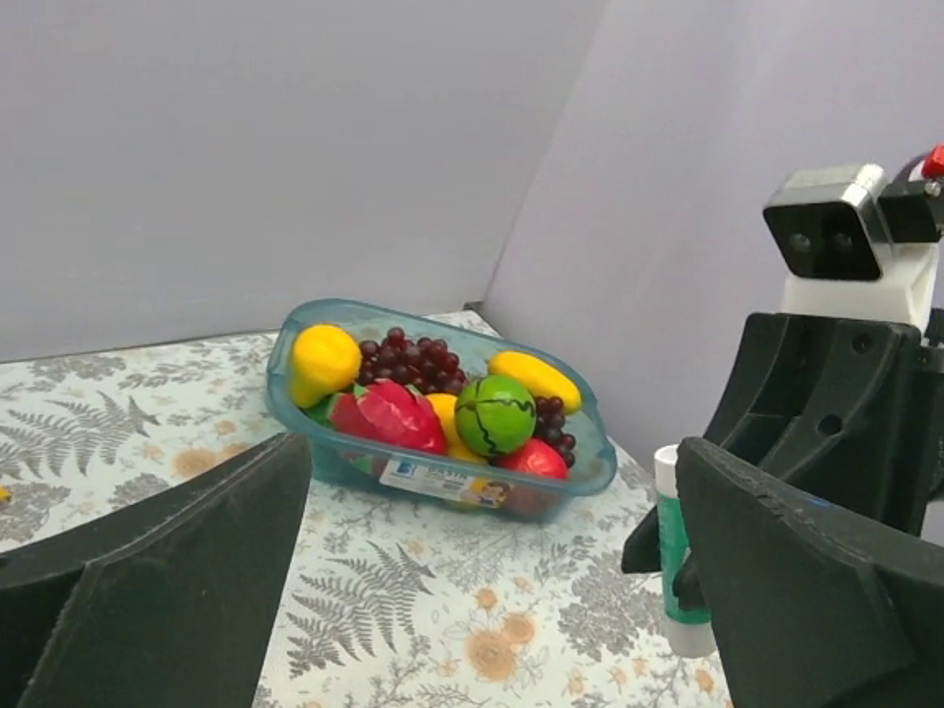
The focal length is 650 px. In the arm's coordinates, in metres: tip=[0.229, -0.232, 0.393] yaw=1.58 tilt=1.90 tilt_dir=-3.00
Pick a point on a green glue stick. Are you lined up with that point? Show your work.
Green glue stick: at (685, 628)
Where the gripper would land, going straight down: below the image
Offset right in the image ~ 0.097 m
Offset up in the image ~ 0.028 m
Image right, in the arm's axes = (cos(yaw), sin(yaw)) = (cos(1.58), sin(1.58)) = (-0.009, 1.000)
Image up, in the arm's axes = (-sin(yaw), cos(yaw)) = (-1.000, -0.009)
Move = offset right * image right + offset up * image up = 0.097 * (-0.009, 1.000) + 0.028 * (-1.000, -0.009) = (-0.029, 0.097) m
Goal = tip + move = (0.229, -0.232) + (-0.029, 0.097) = (0.200, -0.135) m
Distance to move = sqrt((-0.029)**2 + 0.097**2) = 0.101 m
Lined up (within 0.02 m)? 0.101 >= 0.02, so no
